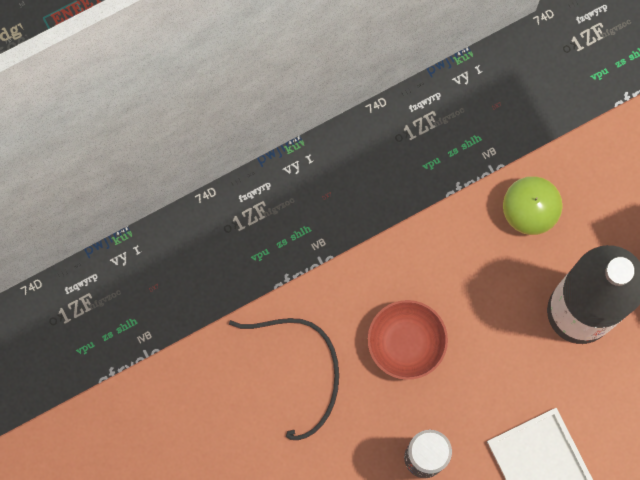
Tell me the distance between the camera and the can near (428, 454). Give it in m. 1.99 meters
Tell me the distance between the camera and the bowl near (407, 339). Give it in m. 2.15 meters
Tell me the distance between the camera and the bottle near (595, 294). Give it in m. 1.90 meters
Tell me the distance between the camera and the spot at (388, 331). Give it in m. 2.15 meters
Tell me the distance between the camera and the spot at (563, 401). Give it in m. 2.14 meters
